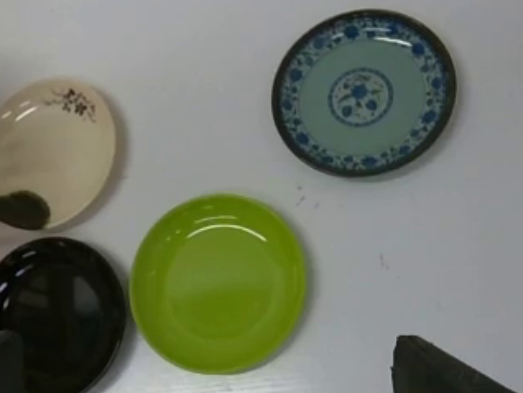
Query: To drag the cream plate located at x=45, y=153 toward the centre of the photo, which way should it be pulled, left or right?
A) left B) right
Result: B
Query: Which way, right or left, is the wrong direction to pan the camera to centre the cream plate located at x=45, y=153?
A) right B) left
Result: A
